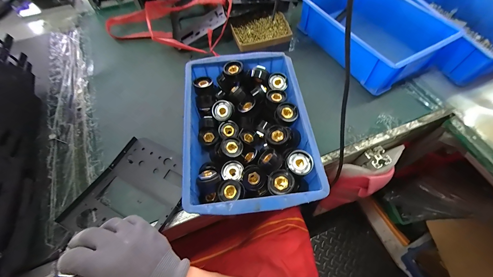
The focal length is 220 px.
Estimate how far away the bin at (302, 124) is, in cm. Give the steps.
Edges: (253, 52), (253, 213)
True size ≈ 29.3 cm
Size in the image = 213 - 52 = 161 px
Depth = focal length * true size / size in the image = 220 * 29.3 / 161 = 40.0 cm
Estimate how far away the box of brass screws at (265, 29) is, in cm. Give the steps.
Edges: (233, 38), (291, 29)
True size ≈ 14.5 cm
Size in the image = sqrt((291 - 233)^2 + (38 - 29)^2) = 59 px
Depth = focal length * true size / size in the image = 220 * 14.5 / 59 = 54.1 cm
